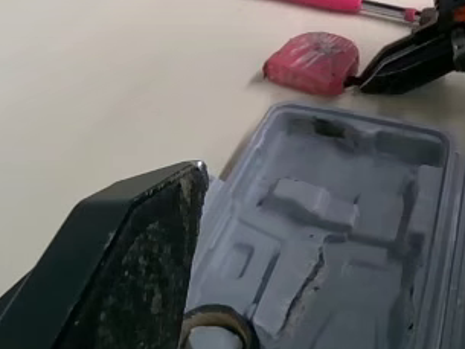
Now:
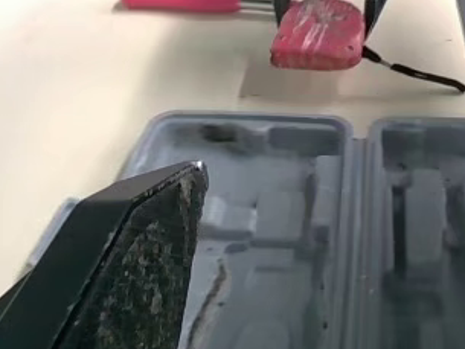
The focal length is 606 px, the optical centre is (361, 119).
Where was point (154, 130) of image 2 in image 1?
[272, 116]
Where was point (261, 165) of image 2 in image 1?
[366, 164]
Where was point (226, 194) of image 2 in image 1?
[331, 187]
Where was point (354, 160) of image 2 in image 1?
[454, 174]
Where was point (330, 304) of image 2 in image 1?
[418, 307]
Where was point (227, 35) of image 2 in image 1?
[346, 34]
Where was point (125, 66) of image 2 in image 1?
[250, 51]
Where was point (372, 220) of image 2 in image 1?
out of view
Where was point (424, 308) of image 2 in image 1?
out of view
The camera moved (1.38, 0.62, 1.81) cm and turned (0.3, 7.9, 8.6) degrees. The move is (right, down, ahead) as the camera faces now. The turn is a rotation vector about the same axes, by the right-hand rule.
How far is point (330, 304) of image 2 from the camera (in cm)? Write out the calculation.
Same point in image 1: (418, 307)
Lens distortion: small
Corrected for the turn = (418, 307) rotated by (-0.3, -7.9, -8.6) degrees = (362, 305)
Shift in x = 362 - 330 = 32 px
Pixels from centre = 362 - 361 = 1 px
Depth = (focal length × move right - pixels from centre × move ahead) / shift = (606 × 1.38 - 1 × 1.81) / 32 = (836.28 - 1.81) / 32 = 834.47 / 32 = 26.1 cm
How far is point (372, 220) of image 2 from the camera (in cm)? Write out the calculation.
Same point in image 1: out of view, so can't triangulate
Depth by eye ≈ 28.9 cm
